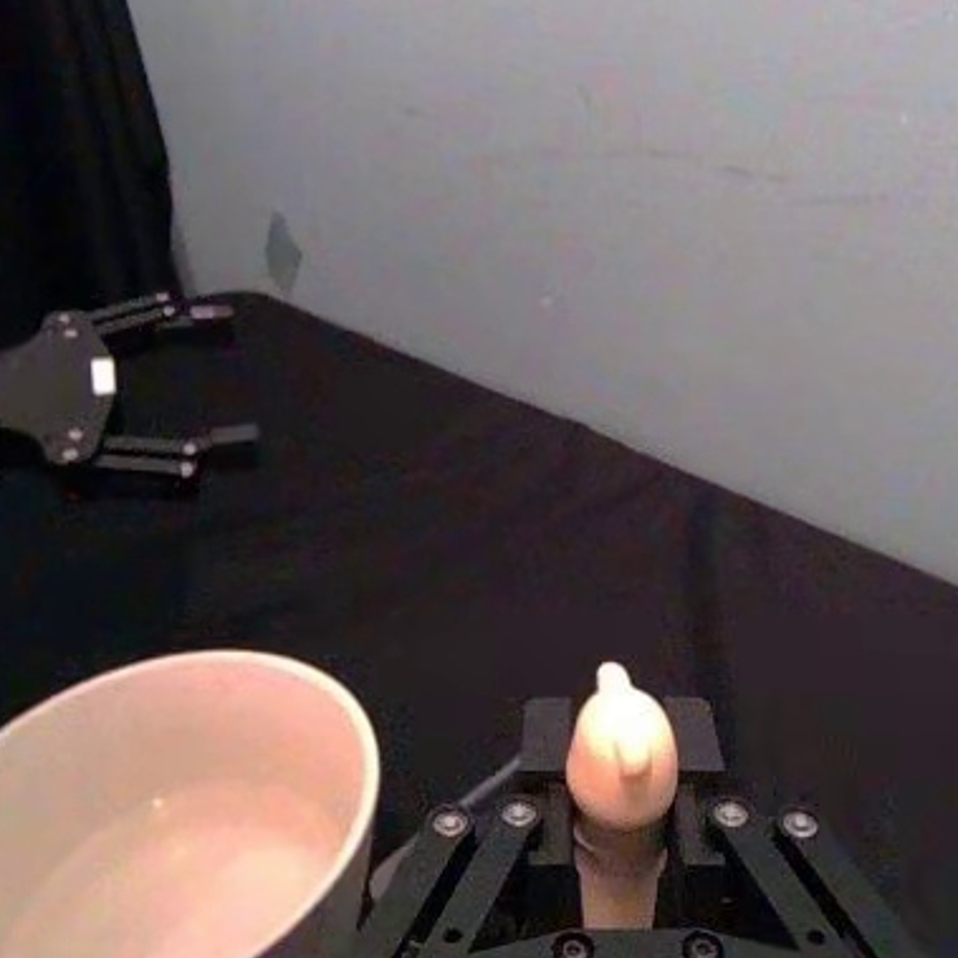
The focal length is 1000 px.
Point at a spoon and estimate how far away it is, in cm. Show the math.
Pixel: (618, 751)
Endpoints: (572, 796), (673, 796)
Size in the image = 673 - 572 = 101 px
True size ≈ 1.4 cm
Depth = focal length · true size / size in the image = 1000 · 1.4 / 101 = 13.9 cm
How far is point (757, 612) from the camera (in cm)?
45.2
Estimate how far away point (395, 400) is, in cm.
68.2
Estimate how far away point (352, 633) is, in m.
0.457
